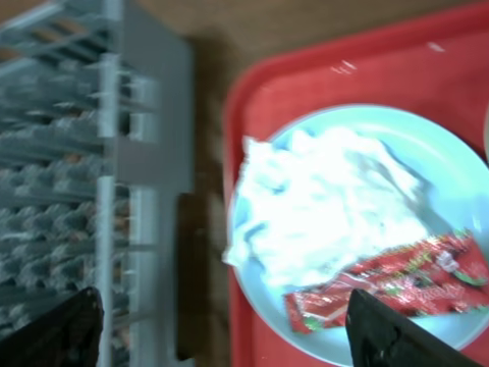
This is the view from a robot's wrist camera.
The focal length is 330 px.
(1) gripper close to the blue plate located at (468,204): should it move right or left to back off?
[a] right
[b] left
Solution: [b]
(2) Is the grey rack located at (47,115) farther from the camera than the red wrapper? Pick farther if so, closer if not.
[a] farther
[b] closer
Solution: [a]
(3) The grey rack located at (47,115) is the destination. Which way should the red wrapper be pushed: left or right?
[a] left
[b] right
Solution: [a]
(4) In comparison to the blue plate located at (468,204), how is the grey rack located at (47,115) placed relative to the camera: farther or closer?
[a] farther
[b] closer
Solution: [a]
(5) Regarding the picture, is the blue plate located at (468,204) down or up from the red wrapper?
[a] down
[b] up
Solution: [b]
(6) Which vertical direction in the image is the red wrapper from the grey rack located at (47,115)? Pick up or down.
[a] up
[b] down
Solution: [b]
